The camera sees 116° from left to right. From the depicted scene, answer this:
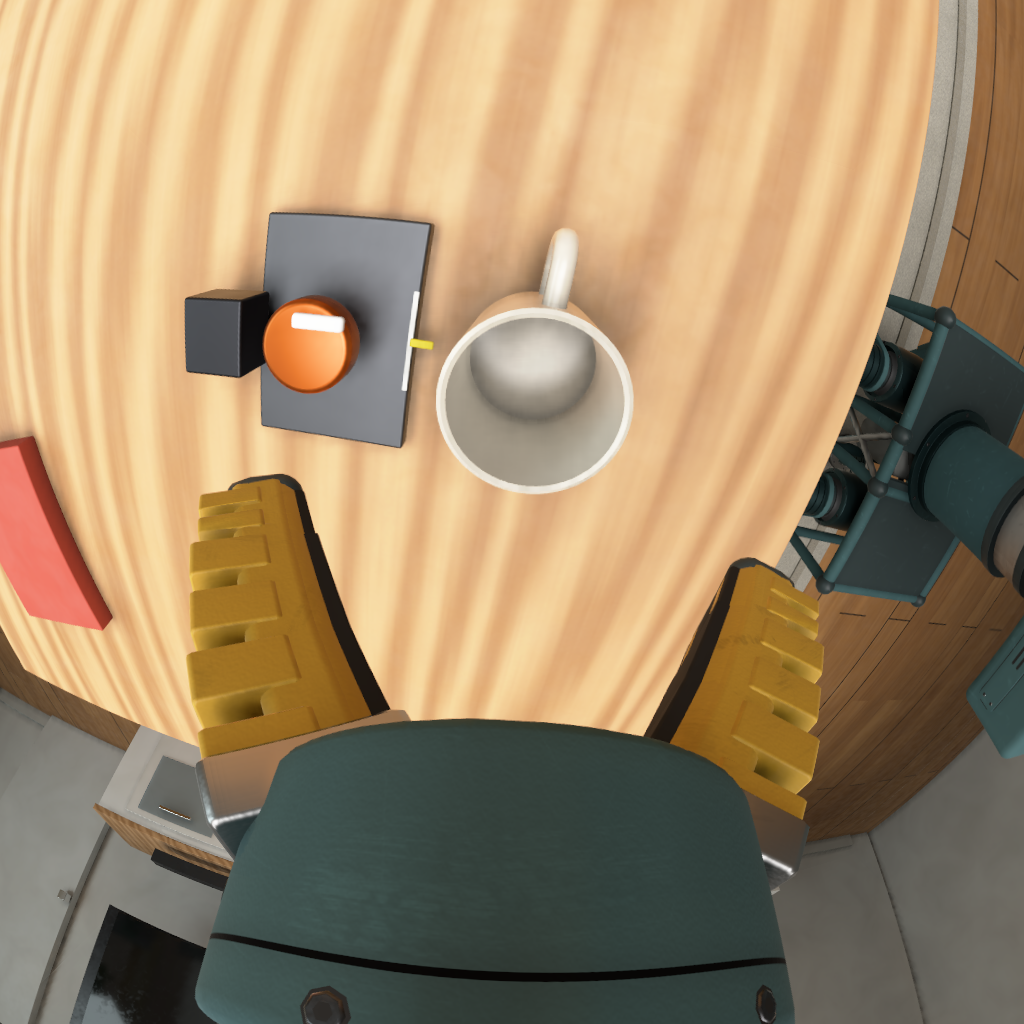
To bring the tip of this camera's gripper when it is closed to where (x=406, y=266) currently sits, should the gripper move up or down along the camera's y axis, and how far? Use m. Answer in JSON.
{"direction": "up", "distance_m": 0.152}

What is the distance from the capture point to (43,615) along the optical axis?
1.350ft

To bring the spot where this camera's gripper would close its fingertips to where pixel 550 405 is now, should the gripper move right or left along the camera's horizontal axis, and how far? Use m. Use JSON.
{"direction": "right", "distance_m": 0.023}

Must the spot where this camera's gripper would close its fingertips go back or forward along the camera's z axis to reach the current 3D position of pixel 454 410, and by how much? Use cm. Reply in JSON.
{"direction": "forward", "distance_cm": 11.8}

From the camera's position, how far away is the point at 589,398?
28.3cm

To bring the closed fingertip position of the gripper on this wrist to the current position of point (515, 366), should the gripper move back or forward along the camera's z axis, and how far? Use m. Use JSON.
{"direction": "forward", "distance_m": 0.172}

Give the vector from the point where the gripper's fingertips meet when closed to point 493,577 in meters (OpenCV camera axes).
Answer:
(-0.014, 0.033, 0.259)

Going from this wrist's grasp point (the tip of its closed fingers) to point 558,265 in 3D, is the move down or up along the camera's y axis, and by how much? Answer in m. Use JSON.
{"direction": "up", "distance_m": 0.118}

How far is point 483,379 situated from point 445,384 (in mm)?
88

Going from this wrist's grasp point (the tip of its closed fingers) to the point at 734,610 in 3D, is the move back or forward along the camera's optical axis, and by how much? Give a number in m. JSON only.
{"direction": "back", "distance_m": 0.021}

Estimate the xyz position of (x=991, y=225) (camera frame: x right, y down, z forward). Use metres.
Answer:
(1.267, -0.757, 0.744)

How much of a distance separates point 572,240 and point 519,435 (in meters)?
0.118

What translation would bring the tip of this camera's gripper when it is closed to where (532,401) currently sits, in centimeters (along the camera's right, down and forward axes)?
(1.2, -8.2, 18.3)

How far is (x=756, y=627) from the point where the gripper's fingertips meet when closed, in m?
0.055

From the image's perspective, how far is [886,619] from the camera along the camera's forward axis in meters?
1.421

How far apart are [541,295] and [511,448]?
0.271 feet

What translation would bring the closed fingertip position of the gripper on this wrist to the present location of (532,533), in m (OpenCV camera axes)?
(0.014, -0.001, 0.238)

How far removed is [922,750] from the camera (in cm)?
196.4

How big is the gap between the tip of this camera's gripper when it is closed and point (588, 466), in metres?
0.125

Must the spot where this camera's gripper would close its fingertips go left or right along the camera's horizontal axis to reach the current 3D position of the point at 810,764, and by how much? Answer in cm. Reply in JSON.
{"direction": "right", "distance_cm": 4.5}
